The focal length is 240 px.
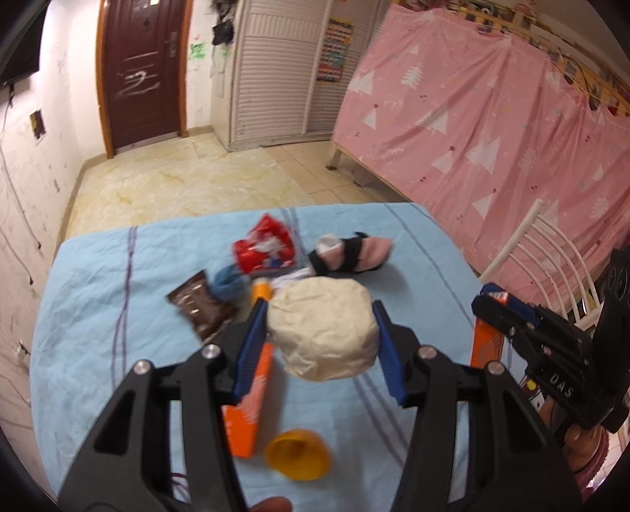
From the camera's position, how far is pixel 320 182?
1.821 m

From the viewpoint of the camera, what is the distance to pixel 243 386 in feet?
0.226

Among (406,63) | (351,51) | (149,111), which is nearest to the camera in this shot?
(406,63)

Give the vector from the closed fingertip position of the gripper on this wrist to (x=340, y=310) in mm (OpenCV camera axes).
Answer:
(10, -8, -27)

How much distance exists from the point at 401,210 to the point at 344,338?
0.320 m

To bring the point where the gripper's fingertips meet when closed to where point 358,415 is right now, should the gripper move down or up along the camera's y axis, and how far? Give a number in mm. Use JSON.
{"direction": "down", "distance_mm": 100}

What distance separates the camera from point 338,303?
10.6 centimetres

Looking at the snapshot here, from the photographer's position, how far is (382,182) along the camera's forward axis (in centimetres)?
186.0

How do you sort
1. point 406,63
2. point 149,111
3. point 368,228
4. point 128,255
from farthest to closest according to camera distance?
point 149,111, point 406,63, point 368,228, point 128,255

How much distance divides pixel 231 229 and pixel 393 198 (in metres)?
1.646

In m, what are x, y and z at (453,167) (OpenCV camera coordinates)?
(0.772, -0.464, 1.186)

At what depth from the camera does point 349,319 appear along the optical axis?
100 millimetres

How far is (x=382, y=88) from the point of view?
4.368 ft

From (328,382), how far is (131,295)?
0.205 m

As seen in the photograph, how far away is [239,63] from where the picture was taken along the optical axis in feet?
4.443

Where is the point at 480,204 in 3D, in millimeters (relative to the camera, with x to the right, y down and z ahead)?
(877, -238, 1091)

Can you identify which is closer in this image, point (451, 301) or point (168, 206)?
point (451, 301)

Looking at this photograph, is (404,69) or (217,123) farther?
(217,123)

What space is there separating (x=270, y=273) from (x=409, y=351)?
6.94 inches

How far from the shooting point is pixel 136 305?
18.1 cm

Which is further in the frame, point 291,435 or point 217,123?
point 217,123

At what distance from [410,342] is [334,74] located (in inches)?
99.48

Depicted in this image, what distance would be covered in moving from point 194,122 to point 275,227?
8.237 ft

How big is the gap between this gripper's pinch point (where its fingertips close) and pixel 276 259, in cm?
10.9

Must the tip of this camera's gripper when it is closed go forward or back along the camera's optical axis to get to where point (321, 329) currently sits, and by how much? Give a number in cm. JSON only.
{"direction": "back", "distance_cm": 3.2}

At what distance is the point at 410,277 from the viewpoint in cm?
28.0

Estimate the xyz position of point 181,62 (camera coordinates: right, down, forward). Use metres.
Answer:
(-1.247, -1.697, 1.438)
